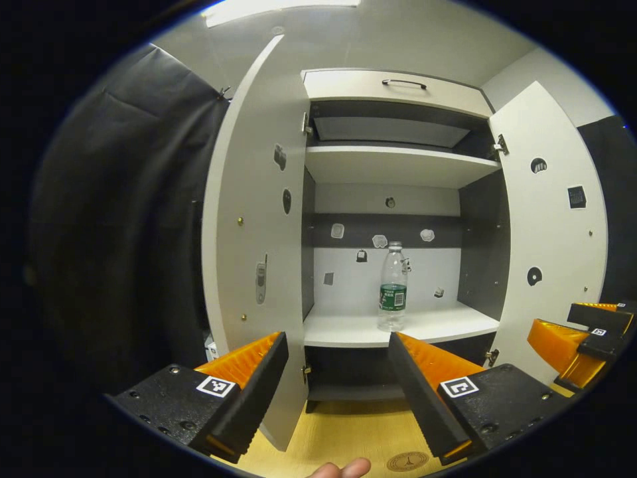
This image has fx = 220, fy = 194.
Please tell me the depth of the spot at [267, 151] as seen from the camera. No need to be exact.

217mm

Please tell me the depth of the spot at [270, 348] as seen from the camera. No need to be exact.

126mm

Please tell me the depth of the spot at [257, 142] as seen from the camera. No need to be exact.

190mm

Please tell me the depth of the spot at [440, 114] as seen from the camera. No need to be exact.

392mm

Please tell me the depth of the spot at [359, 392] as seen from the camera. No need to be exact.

384mm

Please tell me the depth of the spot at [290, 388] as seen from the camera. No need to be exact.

249mm

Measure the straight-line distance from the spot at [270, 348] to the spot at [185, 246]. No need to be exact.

657mm

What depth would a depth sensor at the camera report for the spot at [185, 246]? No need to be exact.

626mm

